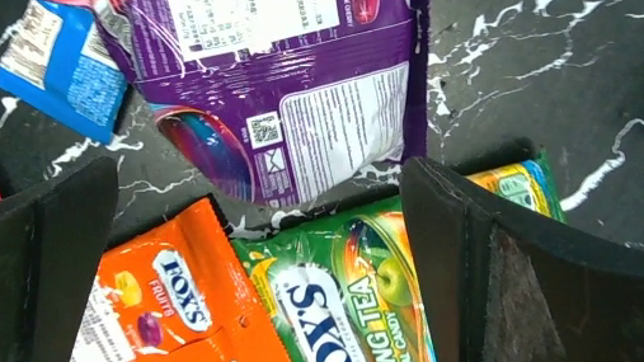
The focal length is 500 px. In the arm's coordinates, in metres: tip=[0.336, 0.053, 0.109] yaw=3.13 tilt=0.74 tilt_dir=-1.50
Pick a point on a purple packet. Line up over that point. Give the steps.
Purple packet: pixel (269, 34)
Where the gripper would land: (269, 140)
Gap right in the picture ≈ 0.000 m
Gap up in the picture ≈ 0.039 m
Picture right, in the arm's axes = (cos(yaw), sin(yaw)) = (cos(3.13), sin(3.13)) = (-1.000, 0.012)
Picture up, in the arm's axes = (-sin(yaw), cos(yaw)) = (-0.012, -1.000)
Move = gap right × picture right + gap up × picture up = 0.000 × (-1.000, 0.012) + 0.039 × (-0.012, -1.000) = (0.000, -0.039) m
New position = tip + move = (0.336, 0.053) + (0.000, -0.039) = (0.336, 0.014) m
Distance to move = √(0.000² + (-0.039)²) = 0.039 m
Lined up before the move (within 0.02 m)? 0.039 ≥ 0.02, so no
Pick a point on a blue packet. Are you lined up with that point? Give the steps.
Blue packet: pixel (55, 66)
Where the gripper would land: (269, 140)
Gap right in the picture ≈ -0.103 m
Gap up in the picture ≈ 0.024 m
Picture right, in the arm's axes = (cos(yaw), sin(yaw)) = (cos(3.13), sin(3.13)) = (-1.000, 0.012)
Picture up, in the arm's axes = (-sin(yaw), cos(yaw)) = (-0.012, -1.000)
Move = gap right × picture right + gap up × picture up = -0.103 × (-1.000, 0.012) + 0.024 × (-0.012, -1.000) = (0.103, -0.025) m
New position = tip + move = (0.336, 0.053) + (0.103, -0.025) = (0.439, 0.028) m
Distance to move = √(0.103² + (-0.025)²) = 0.106 m
Lined up (within 0.02 m)? 0.106 ≥ 0.02, so no
